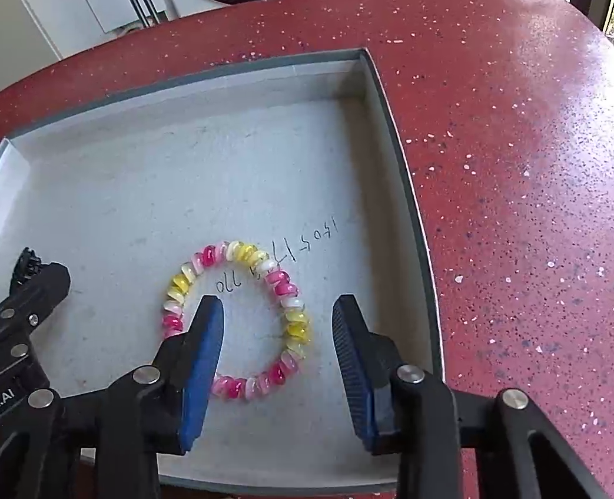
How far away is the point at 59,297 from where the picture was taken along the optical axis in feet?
0.478

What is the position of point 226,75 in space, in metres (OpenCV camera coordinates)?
(-0.047, -0.104, 0.196)

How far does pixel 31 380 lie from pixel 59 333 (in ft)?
0.248

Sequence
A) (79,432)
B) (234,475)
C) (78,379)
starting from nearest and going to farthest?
(79,432)
(234,475)
(78,379)

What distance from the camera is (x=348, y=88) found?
0.203 metres

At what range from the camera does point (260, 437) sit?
0.134 meters

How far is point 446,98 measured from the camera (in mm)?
205

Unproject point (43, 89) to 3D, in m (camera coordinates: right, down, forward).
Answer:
(-0.299, -0.177, 0.302)

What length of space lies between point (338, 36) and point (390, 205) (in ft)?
0.559

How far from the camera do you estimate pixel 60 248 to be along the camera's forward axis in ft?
0.619

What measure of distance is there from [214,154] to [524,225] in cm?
17.7

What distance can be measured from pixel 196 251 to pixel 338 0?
26.9 centimetres

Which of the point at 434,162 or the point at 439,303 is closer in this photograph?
the point at 439,303

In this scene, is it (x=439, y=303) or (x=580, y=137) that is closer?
(x=439, y=303)

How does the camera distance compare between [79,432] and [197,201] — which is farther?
[197,201]

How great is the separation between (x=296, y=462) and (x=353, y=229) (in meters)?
0.106

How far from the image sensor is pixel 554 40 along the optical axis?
22.3 centimetres

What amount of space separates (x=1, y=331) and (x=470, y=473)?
196mm

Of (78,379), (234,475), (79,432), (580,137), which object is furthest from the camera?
(580,137)

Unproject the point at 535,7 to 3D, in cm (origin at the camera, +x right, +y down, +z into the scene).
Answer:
(23.7, -23.0, 24.8)

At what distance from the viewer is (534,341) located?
0.448 ft

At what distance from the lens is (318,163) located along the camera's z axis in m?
0.190

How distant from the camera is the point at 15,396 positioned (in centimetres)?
9.2
